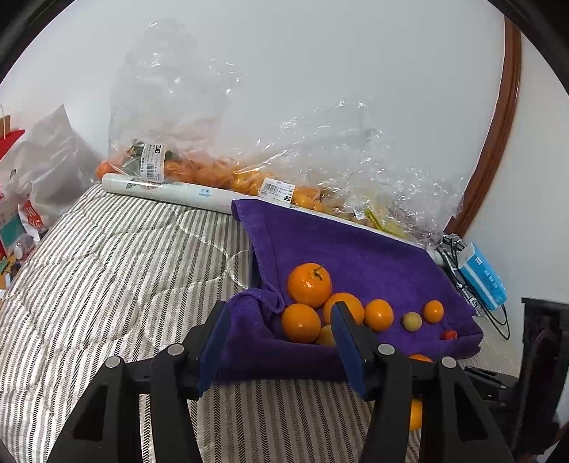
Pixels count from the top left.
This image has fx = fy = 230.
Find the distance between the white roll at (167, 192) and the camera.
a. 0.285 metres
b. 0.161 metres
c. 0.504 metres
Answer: a
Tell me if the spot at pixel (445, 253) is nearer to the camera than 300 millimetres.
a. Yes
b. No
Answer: b
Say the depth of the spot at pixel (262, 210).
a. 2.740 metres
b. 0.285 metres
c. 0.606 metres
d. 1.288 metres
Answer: b
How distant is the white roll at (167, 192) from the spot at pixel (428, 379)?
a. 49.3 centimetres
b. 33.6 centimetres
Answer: b
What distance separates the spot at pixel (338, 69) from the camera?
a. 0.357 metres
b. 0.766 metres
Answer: a
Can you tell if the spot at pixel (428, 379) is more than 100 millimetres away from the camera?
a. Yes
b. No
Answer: b
